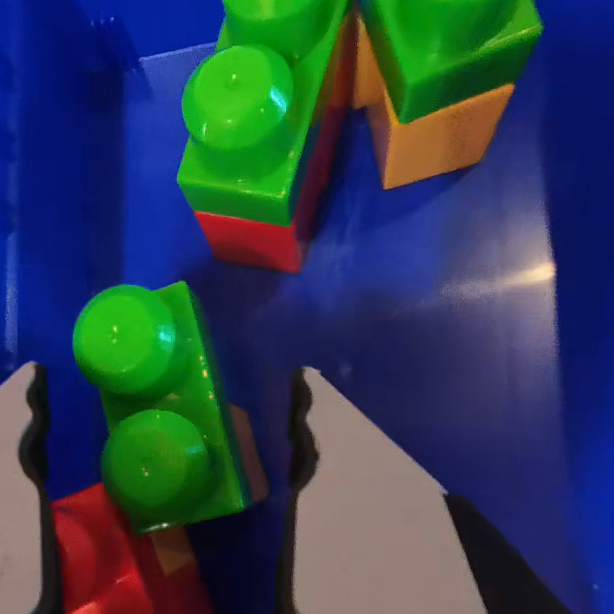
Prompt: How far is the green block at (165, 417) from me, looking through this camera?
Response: 124 millimeters

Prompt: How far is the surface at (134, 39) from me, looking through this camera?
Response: 231 millimeters

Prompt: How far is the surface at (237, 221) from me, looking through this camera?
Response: 176 millimeters

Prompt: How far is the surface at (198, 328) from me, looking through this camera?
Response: 142 millimeters

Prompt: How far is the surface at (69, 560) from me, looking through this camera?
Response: 116 millimeters

